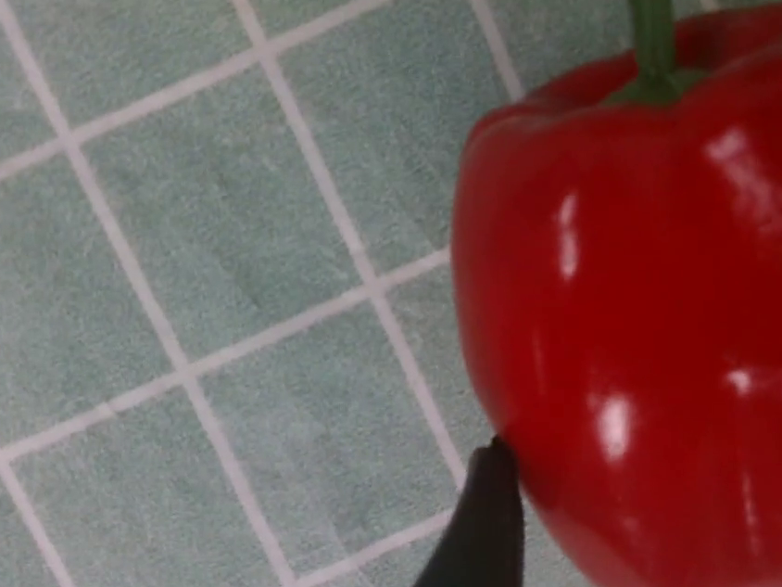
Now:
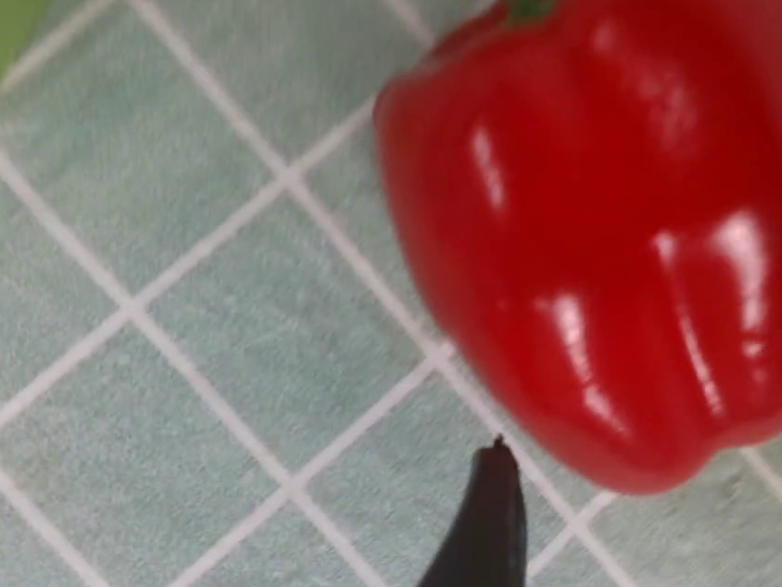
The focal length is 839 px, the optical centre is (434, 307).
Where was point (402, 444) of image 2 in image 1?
[394, 51]
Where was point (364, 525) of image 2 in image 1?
[329, 125]
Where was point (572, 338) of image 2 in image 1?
moved
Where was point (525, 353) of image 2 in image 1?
moved
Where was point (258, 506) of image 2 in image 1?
[223, 66]
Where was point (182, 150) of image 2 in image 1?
out of view
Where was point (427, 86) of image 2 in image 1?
moved
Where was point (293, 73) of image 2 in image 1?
out of view
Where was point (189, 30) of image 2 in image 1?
out of view
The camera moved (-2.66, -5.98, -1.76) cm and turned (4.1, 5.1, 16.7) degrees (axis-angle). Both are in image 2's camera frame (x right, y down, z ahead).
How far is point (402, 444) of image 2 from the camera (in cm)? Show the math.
Match in image 1: (394, 51)
Lens distortion: small
Corrected for the turn = (394, 51) rotated by (-4.1, -5.1, -16.7) degrees = (258, 145)
Disparity in y = 145 - 444 = -299 px
Pixels from centre = 145 - 307 = -162 px
Depth = (focal length * move down - pixels from centre * move ahead) / disparity = (839 * (-5.98) - (-162) * (-1.76)) / (-299) = (-5017.22 - 285.12) / (-299) = -5302.34 / (-299) = 17.7 cm
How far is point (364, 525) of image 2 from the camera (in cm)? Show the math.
Match in image 1: (329, 125)
Lens distortion: small
Corrected for the turn = (329, 125) rotated by (-4.1, -5.1, -16.7) degrees = (215, 232)
Disparity in y = 232 - 525 = -293 px
Pixels from centre = 232 - 307 = -75 px
Depth = (focal length * move down - pixels from centre * move ahead) / disparity = (839 * (-5.98) - (-75) * (-1.76)) / (-293) = (-5017.22 - 132) / (-293) = -5149.22 / (-293) = 17.6 cm
